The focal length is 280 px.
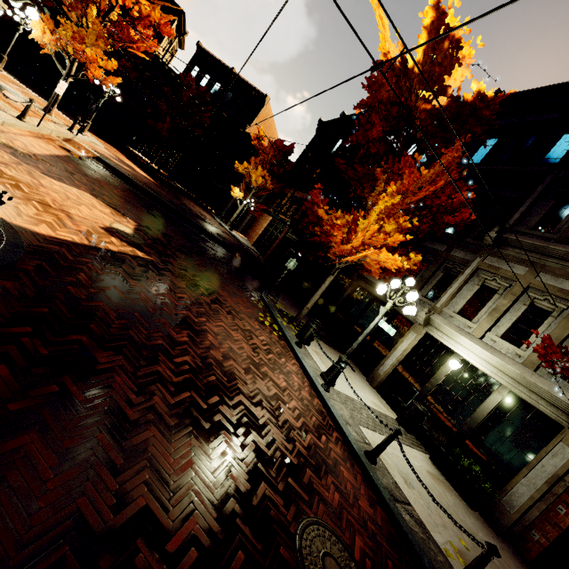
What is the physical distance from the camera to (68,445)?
245cm

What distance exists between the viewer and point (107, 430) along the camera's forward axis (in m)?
2.79

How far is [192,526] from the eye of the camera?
2551mm

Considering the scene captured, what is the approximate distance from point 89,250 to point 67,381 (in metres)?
3.60

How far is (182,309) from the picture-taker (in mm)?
6176

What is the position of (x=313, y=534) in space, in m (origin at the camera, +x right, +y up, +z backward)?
(0.34, -2.95, -3.36)

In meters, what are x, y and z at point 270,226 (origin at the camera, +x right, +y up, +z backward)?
(-1.37, 5.78, -28.23)

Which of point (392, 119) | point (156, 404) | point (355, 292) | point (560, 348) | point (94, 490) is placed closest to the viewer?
point (94, 490)

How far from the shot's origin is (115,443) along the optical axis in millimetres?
2732

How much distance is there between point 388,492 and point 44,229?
782cm

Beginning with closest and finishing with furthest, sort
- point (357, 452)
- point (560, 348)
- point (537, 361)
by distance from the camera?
point (560, 348)
point (357, 452)
point (537, 361)

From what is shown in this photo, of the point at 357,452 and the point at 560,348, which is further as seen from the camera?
the point at 357,452

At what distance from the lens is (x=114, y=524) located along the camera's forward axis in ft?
7.20

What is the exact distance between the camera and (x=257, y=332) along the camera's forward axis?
8.17 m

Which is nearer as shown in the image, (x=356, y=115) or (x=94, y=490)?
(x=94, y=490)

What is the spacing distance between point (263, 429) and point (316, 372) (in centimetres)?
388

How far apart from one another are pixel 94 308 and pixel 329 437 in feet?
15.8

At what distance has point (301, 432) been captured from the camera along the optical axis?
16.9ft

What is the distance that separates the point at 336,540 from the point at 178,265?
735 centimetres

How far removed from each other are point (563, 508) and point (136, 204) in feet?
51.7

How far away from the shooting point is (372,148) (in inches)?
388

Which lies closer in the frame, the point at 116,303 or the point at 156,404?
the point at 156,404

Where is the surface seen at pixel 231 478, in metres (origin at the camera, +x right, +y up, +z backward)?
(-0.61, -2.24, -3.27)
